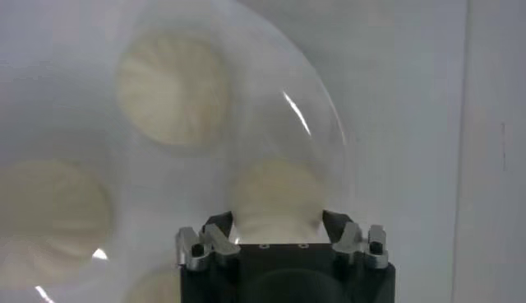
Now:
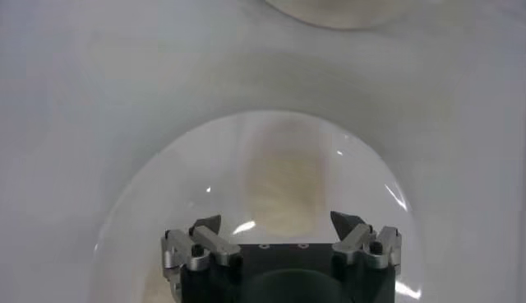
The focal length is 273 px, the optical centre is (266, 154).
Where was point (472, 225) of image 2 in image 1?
[408, 140]
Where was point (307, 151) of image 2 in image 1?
[205, 38]
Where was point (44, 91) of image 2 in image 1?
out of view
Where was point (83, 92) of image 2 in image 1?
out of view
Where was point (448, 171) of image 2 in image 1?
[382, 79]
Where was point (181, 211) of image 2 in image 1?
[28, 111]
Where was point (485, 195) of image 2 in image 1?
[421, 108]
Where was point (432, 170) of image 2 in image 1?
[364, 77]
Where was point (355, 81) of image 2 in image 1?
out of view
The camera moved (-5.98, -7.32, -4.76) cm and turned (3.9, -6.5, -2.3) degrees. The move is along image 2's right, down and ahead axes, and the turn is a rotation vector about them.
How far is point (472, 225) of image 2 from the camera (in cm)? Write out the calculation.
Match in image 1: (408, 140)
Lens distortion: small
Corrected for the turn = (408, 140) rotated by (-3.9, 6.5, 2.3) degrees = (450, 165)
Shift in y = 165 - 225 = -60 px
Pixels from centre = 165 - 154 = 11 px
Depth = (focal length * move down - pixels from centre * move ahead) / shift = (273 * (-7.32) - 11 * (-4.76)) / (-60) = (-1998.36 - (-52.36)) / (-60) = -1946 / (-60) = 32.4 cm
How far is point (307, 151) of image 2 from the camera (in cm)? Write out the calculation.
Match in image 1: (205, 38)
Lens distortion: small
Corrected for the turn = (205, 38) rotated by (-3.9, 6.5, 2.3) degrees = (242, 60)
Shift in y = 60 - 151 = -91 px
Pixels from centre = 60 - 154 = -94 px
Depth = (focal length * move down - pixels from centre * move ahead) / shift = (273 * (-7.32) - (-94) * (-4.76)) / (-91) = (-1998.36 - 447.44) / (-91) = -2445.8 / (-91) = 26.9 cm
